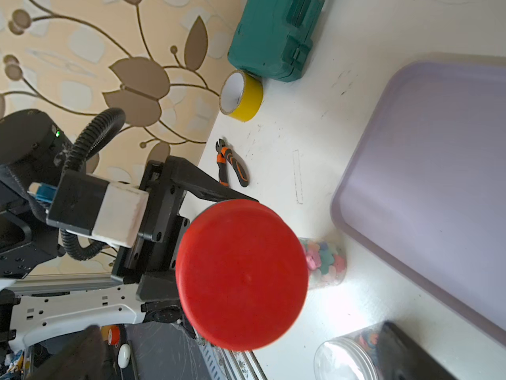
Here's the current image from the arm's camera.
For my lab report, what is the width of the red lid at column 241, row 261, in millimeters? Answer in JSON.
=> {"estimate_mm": 59}
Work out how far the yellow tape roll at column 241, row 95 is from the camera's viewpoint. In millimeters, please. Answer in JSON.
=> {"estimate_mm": 523}
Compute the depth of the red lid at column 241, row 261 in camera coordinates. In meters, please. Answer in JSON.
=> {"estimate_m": 0.120}
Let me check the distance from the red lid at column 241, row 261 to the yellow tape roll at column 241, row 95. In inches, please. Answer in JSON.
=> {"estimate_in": 17.7}
